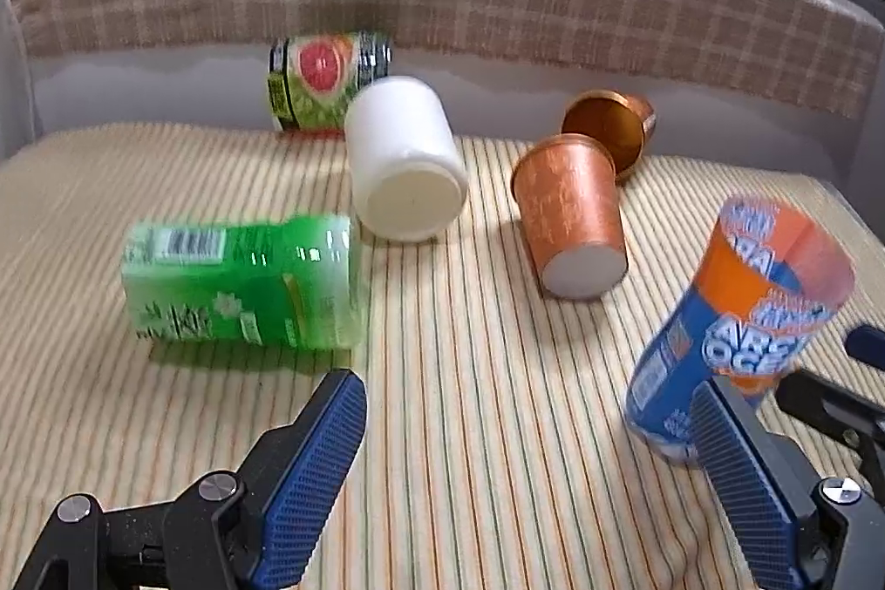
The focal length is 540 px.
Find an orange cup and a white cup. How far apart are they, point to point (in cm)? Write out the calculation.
Orange cup: at (562, 179), depth ≈ 32.0 cm
White cup: at (402, 152), depth ≈ 29.5 cm
Gap in the image plane ≈ 9.3 cm
Depth gap = 32.0 - 29.5 = 2.5 cm
Straight-line distance = √(gap in the image plane² + depth gap²) = √(9.3² + 2.5²) = 9.6 cm
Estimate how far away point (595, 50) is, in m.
0.465
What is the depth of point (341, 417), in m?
0.101
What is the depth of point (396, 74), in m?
0.448
